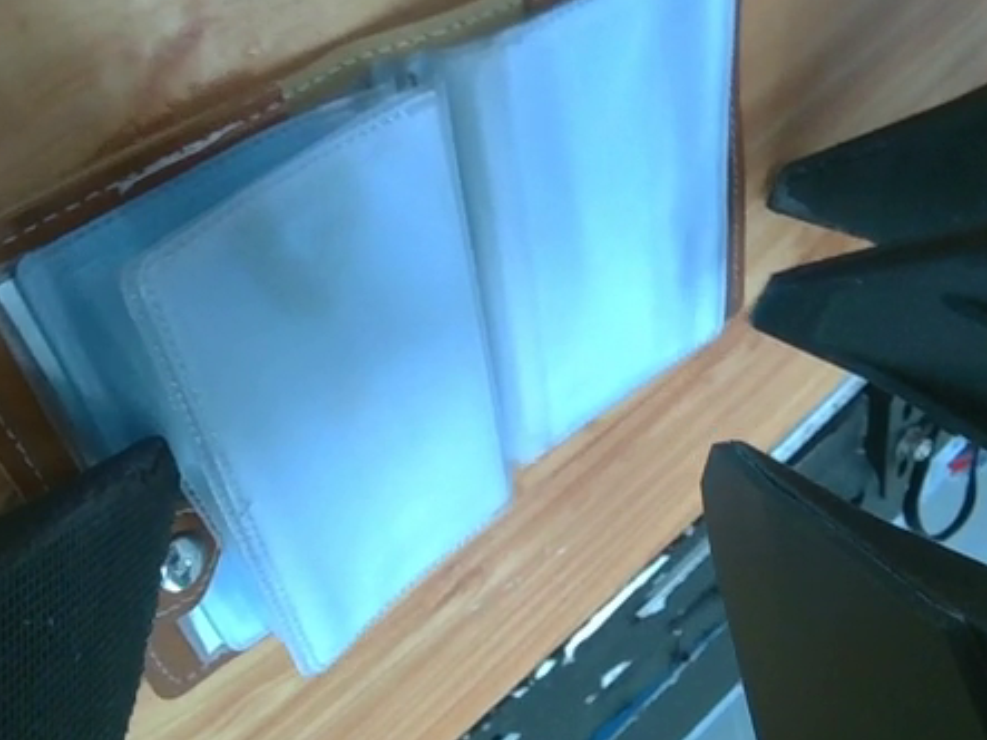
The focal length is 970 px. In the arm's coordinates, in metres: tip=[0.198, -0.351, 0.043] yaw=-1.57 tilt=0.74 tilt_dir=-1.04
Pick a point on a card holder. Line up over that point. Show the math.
Card holder: pixel (366, 277)
Spot straight below the gripper: (385, 405)
Error right in the image ≈ -0.002 m
Error up in the image ≈ 0.024 m
Image right, in the arm's axes = (cos(yaw), sin(yaw)) = (cos(-1.57), sin(-1.57)) = (0.001, -1.000)
Image up, in the arm's axes = (-sin(yaw), cos(yaw)) = (1.000, 0.001)
Move = error right × image right + error up × image up = -0.002 × (0.001, -1.000) + 0.024 × (1.000, 0.001) = (0.024, 0.002) m
Target = tip + move = (0.198, -0.351) + (0.024, 0.002) = (0.222, -0.349) m
Length of the move = √(0.024² + 0.002²) = 0.024 m
Lined up before the move (within 0.02 m)? 0.024 ≥ 0.02, so no
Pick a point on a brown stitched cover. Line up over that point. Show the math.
Brown stitched cover: pixel (161, 148)
Spot straight below the gripper: (385, 405)
Error right in the image ≈ -0.026 m
Error up in the image ≈ 0.045 m
Image right, in the arm's axes = (cos(yaw), sin(yaw)) = (cos(-1.57), sin(-1.57)) = (0.001, -1.000)
Image up, in the arm's axes = (-sin(yaw), cos(yaw)) = (1.000, 0.001)
Move = error right × image right + error up × image up = -0.026 × (0.001, -1.000) + 0.045 × (1.000, 0.001) = (0.045, 0.026) m
Target = tip + move = (0.198, -0.351) + (0.045, 0.026) = (0.243, -0.325) m
Length of the move = √(0.045² + 0.026²) = 0.052 m
Lined up before the move (within 0.02 m)? 0.052 ≥ 0.02, so no
